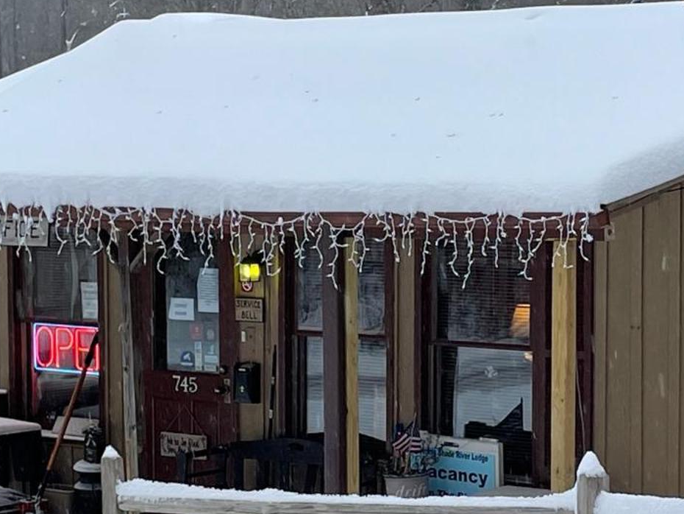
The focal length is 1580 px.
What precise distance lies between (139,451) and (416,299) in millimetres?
2505

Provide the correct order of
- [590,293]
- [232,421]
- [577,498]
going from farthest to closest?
[232,421], [590,293], [577,498]

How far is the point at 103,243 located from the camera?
1284cm

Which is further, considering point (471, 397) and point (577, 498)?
point (471, 397)

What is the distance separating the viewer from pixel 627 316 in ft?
34.0

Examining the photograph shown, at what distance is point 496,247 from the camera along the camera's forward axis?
31.8ft

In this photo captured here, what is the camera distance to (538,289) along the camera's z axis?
1095 cm

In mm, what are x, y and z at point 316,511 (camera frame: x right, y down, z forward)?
(-142, 1395, 8673)

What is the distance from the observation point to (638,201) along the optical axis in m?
8.68

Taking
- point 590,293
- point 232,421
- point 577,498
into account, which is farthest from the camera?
point 232,421

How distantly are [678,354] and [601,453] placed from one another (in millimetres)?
862

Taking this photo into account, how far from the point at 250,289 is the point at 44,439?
105 inches

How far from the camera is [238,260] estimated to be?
486 inches

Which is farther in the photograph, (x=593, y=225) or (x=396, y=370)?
(x=396, y=370)

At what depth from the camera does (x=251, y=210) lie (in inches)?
382

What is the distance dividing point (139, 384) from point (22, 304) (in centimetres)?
184

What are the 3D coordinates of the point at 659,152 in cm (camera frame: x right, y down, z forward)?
(175, -58, 869)

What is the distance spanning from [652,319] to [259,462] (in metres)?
3.74

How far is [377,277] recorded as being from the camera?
39.2ft

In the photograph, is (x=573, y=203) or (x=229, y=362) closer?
(x=573, y=203)

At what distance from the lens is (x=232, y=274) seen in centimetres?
1276

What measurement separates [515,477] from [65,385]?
4.69 m

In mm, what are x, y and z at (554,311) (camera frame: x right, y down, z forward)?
(1181, 303, 8778)
